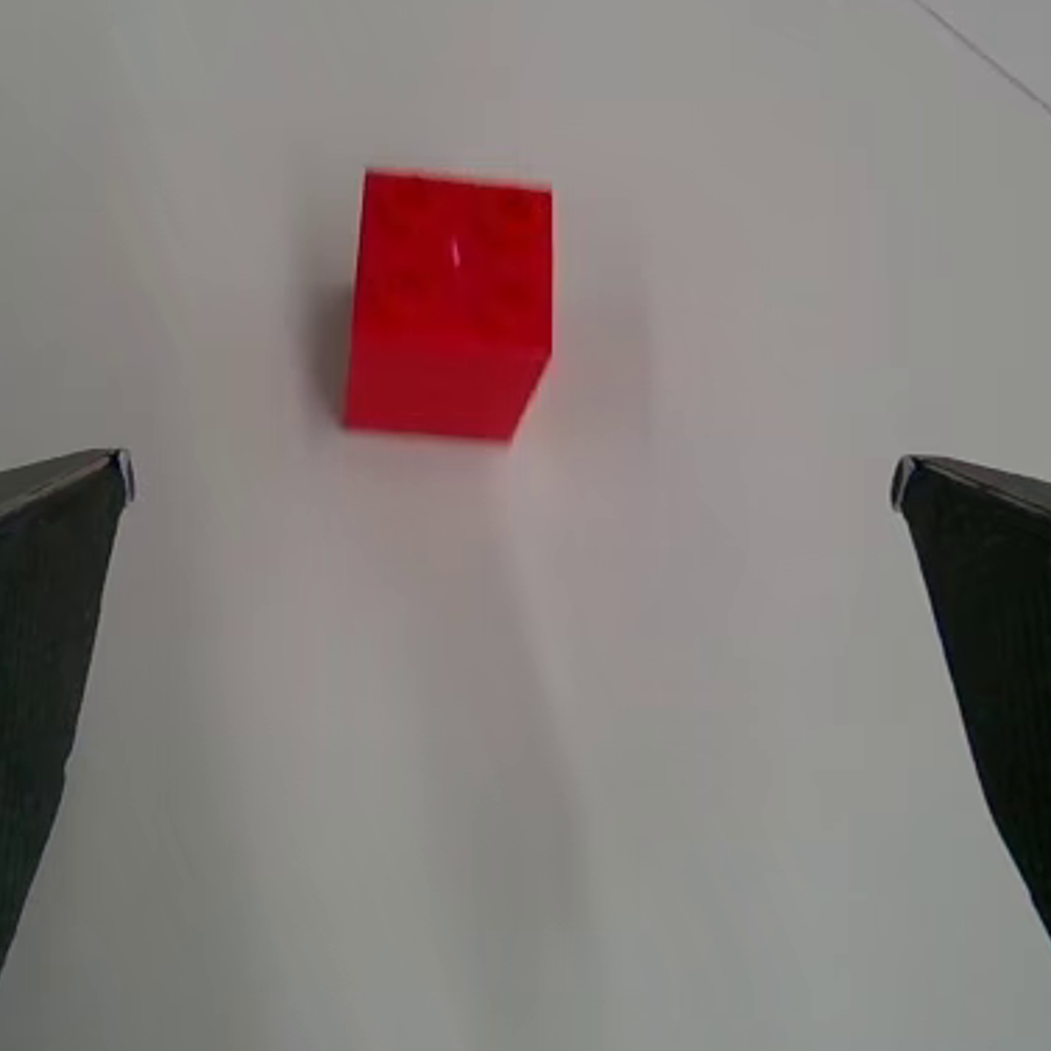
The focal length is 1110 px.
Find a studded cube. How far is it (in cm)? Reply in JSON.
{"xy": [453, 252], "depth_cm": 16.4}
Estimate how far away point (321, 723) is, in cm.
16.6
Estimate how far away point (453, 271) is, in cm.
16.3
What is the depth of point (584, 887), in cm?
15.9
